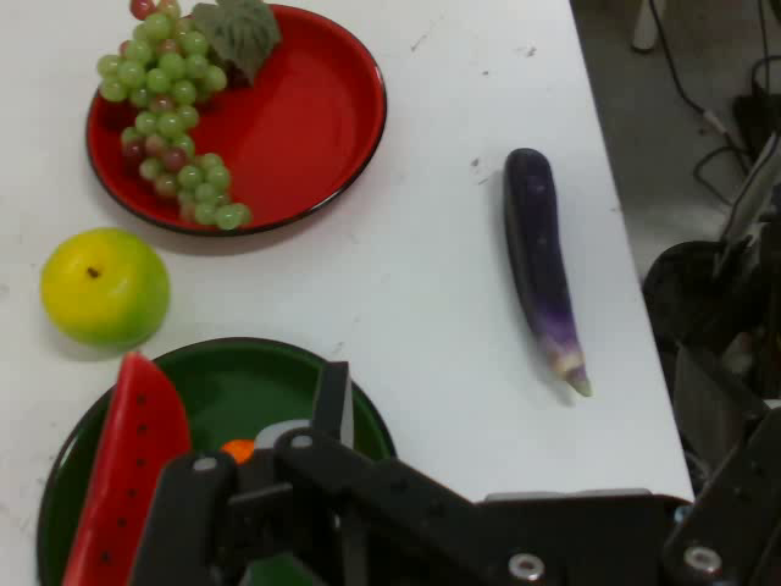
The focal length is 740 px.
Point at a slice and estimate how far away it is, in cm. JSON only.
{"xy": [123, 476], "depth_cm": 42.4}
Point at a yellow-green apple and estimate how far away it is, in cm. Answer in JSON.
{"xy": [106, 289], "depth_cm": 48.4}
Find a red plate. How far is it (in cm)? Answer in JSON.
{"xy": [305, 133], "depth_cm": 61.2}
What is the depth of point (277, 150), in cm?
60.5
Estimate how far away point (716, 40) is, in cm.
174.7
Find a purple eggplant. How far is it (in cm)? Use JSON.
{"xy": [542, 263], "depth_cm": 50.9}
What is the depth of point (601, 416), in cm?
49.3
